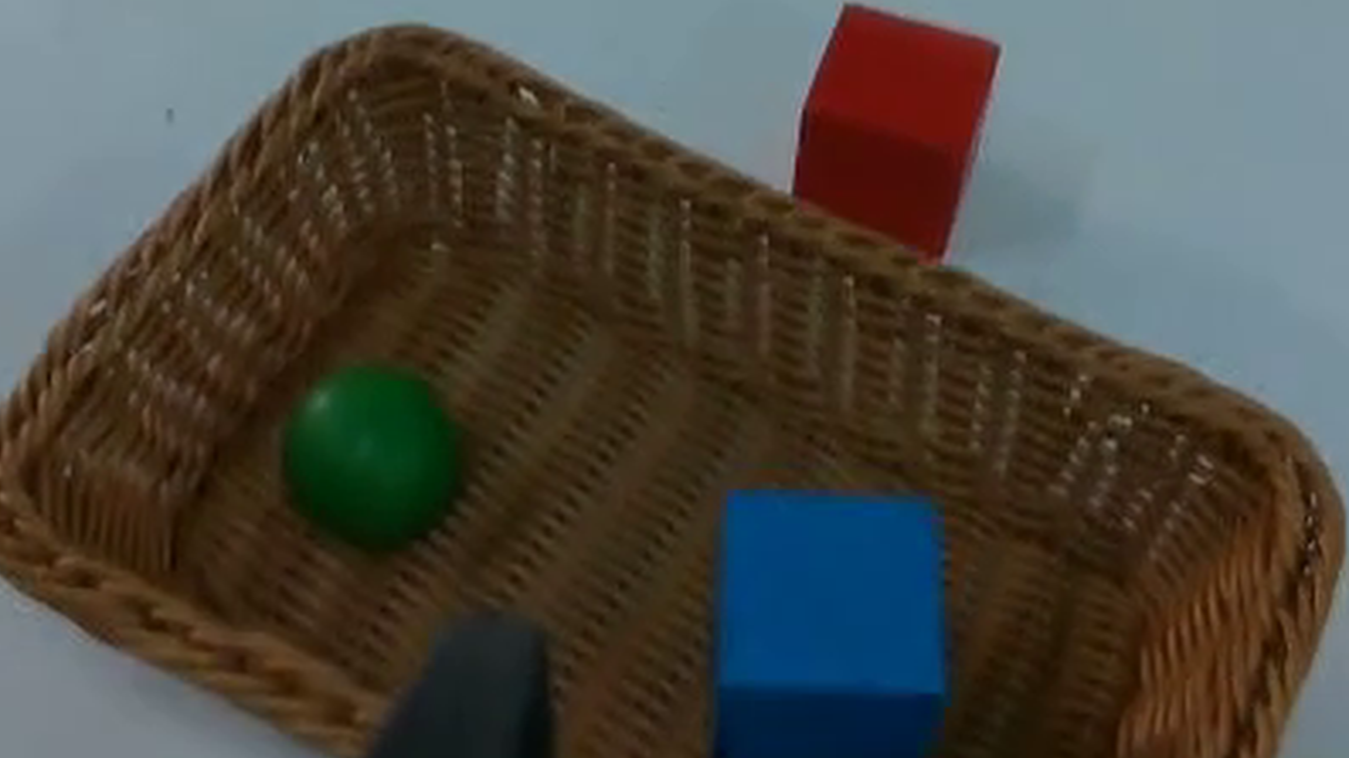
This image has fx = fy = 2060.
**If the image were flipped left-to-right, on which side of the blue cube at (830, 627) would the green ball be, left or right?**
right

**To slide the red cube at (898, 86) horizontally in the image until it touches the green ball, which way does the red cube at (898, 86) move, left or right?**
left

